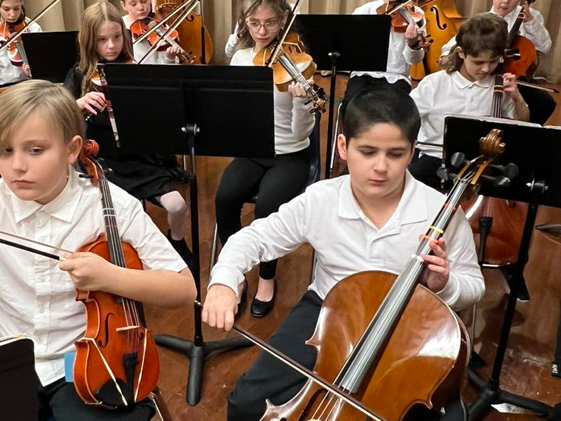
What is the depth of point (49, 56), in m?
2.854
